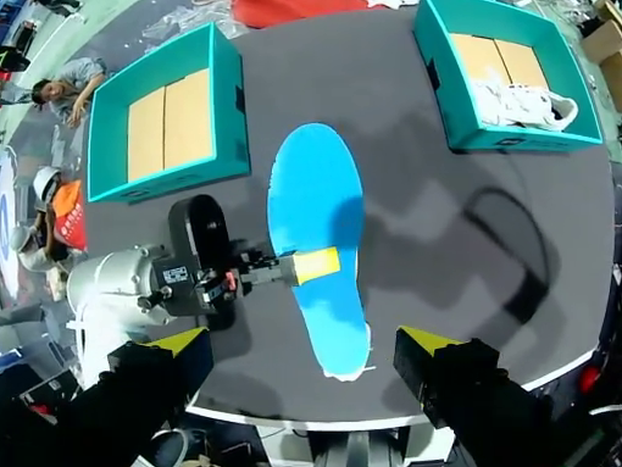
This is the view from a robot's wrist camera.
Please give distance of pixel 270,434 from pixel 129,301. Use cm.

97.9 cm

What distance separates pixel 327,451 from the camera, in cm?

71.6 cm

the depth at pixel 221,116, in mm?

382 mm

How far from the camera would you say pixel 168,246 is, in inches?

21.7 in

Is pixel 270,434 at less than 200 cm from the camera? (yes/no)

Yes

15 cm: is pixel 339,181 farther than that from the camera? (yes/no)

Yes

